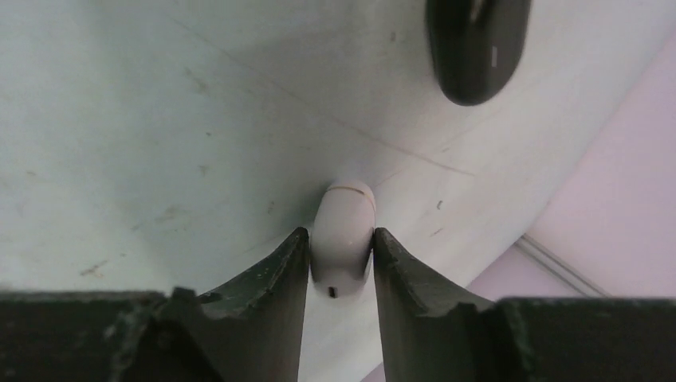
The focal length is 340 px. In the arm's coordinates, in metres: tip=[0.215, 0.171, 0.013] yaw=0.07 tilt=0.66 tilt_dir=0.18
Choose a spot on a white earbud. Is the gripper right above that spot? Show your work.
White earbud: at (343, 226)
Where the gripper would land: (320, 213)
Offset right in the picture ≈ -0.006 m (measured parallel to the ground, though from here the point appears right of the landing spot)
Offset up in the picture ≈ 0.019 m (measured parallel to the ground, though from here the point appears below the landing spot)
Picture right, in the arm's axes = (cos(yaw), sin(yaw)) = (cos(0.07), sin(0.07)) = (0.998, 0.070)
Picture up, in the arm's axes = (-sin(yaw), cos(yaw)) = (-0.070, 0.998)
Move = offset right · picture right + offset up · picture up = -0.006 · (0.998, 0.070) + 0.019 · (-0.070, 0.998) = (-0.007, 0.019) m
Target = tip + move = (0.215, 0.171) + (-0.007, 0.019) = (0.208, 0.190) m
Distance to move = √((-0.007)² + 0.019²) = 0.02025 m
Lined up (within 0.02 m)? 0.02025 ≥ 0.02, so no
